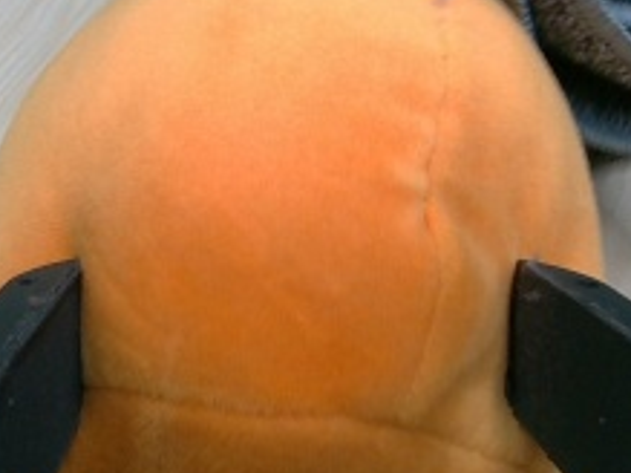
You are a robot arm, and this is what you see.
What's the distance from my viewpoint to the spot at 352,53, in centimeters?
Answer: 9.0 centimeters.
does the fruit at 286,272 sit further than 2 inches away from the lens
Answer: Yes.
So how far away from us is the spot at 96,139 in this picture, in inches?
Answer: 3.4 inches.
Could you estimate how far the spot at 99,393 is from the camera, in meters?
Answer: 0.085 meters.
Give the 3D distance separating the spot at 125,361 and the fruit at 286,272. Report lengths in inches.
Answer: 1.0 inches.
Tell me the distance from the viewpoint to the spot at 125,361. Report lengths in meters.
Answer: 0.084 meters.
